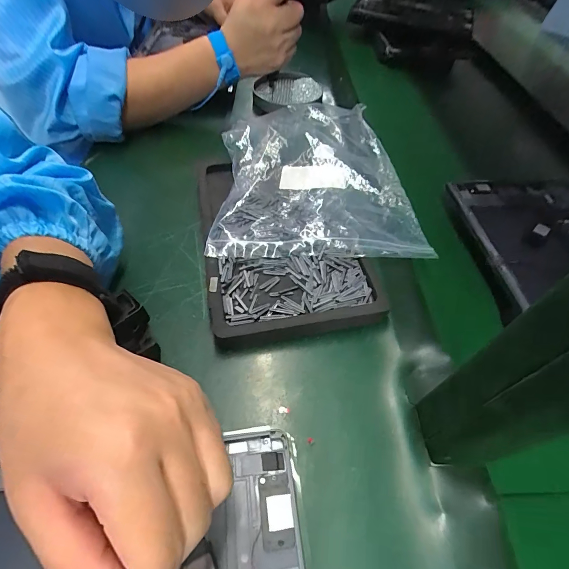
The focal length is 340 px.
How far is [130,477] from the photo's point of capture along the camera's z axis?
115mm

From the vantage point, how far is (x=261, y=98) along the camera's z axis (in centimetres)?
53.7

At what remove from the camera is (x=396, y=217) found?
0.38 m

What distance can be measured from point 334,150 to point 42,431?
1.306ft

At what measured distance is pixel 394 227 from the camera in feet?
1.23

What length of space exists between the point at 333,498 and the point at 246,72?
1.675ft

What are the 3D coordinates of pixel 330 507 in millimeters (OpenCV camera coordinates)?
(30, 146, 224)

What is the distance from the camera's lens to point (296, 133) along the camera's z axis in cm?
41.8

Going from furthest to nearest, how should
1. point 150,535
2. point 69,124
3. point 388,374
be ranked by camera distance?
1. point 69,124
2. point 388,374
3. point 150,535

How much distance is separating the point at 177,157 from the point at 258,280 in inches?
9.91

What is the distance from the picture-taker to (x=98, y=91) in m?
0.40

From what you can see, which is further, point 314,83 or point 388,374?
point 314,83

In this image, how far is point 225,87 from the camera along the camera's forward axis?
1.655ft

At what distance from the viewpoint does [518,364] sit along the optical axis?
15.2 cm

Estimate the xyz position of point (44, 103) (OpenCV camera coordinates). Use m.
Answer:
(-0.279, -0.210, 0.397)

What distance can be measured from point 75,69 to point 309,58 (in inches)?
14.24

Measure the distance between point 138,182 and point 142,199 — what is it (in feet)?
0.14

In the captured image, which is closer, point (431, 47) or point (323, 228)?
point (323, 228)

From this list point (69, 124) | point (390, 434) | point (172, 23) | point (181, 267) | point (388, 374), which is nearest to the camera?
point (390, 434)

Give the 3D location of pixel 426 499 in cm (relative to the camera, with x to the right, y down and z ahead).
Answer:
(9.4, 14.2, 22.6)

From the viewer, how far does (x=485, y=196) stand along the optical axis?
0.41 metres

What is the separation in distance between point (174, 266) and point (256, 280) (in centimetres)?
9.2

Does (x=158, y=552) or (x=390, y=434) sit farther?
(x=390, y=434)
